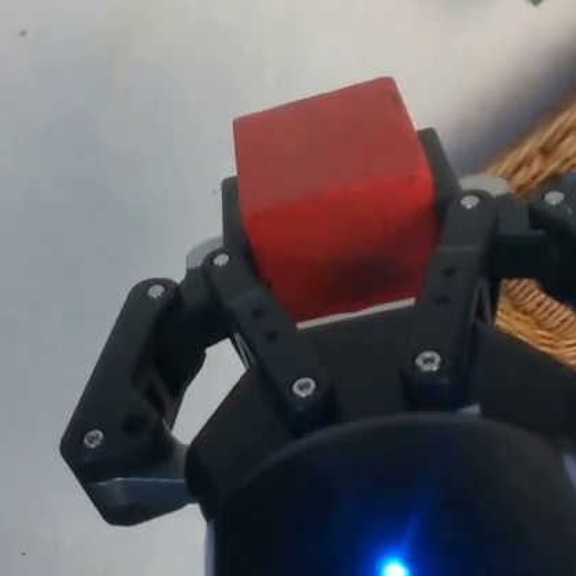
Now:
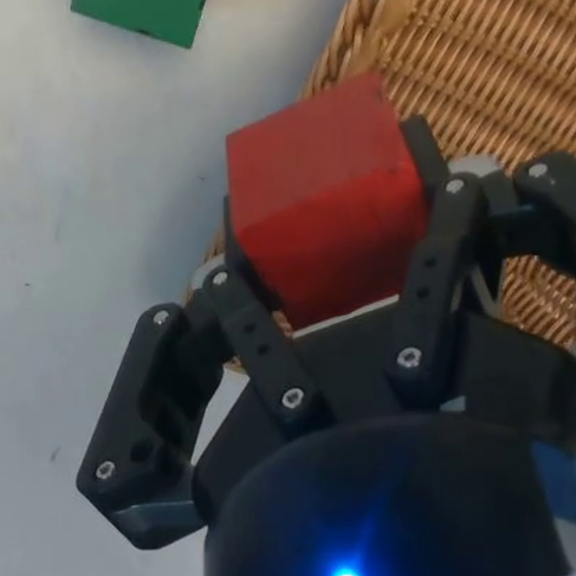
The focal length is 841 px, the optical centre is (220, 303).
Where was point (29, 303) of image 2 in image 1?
[206, 211]
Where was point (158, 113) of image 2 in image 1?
[422, 62]
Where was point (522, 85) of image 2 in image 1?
out of view
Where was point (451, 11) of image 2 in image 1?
out of view
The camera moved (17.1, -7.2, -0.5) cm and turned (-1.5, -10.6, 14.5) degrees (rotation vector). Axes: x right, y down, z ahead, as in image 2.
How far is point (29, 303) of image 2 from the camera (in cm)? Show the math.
Match in image 1: (206, 211)
Lens distortion: small
With the camera's turn undone = (206, 211) rotated by (1.5, 10.6, -14.5) degrees = (336, 174)
Disparity in x = 336 − 29 = 307 px
Pixels from centre = 336 − 220 = 116 px
Depth = (focal length × move right − pixels from centre × move ahead) ÷ disparity = (841 × 17.1 − 116 × (-0.5)) ÷ 307 = (14381.1 − (-58)) ÷ 307 = 14439.1 ÷ 307 = 47.0 cm
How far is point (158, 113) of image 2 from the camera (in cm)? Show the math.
Match in image 1: (422, 62)
Lens distortion: small
With the camera's turn undone = (422, 62) rotated by (1.5, 10.6, -14.5) degrees = (521, -43)
Disparity in x = 521 − 158 = 363 px
Pixels from centre = 521 − 220 = 301 px
Depth = (focal length × move right − pixels from centre × move ahead) ÷ disparity = (841 × 17.1 − 301 × (-0.5)) ÷ 363 = (14381.1 − (-150.5)) ÷ 363 = 14531.6 ÷ 363 = 40.0 cm
